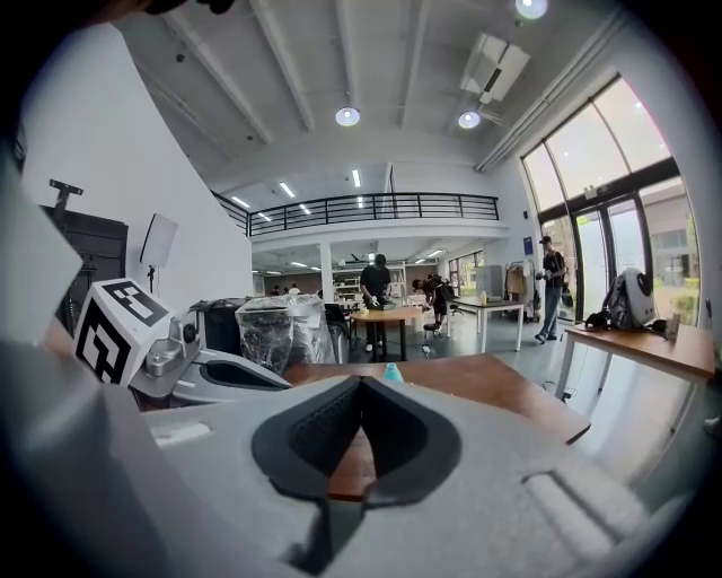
depth reading for the spot at pixel (274, 159)	4.16 meters
depth reading for the spot at pixel (261, 233)	4.29 meters
depth reading for the spot at pixel (511, 212)	3.56 meters
depth reading for the spot at pixel (308, 331)	1.04 meters
depth reading for the spot at pixel (375, 291)	2.75 meters
depth reading for the spot at pixel (490, 271)	4.30 meters
distance between the spot at pixel (511, 212) and the spot at pixel (274, 159)	7.09 meters
true distance the spot at pixel (375, 291) to the spot at pixel (490, 271)	3.89 meters
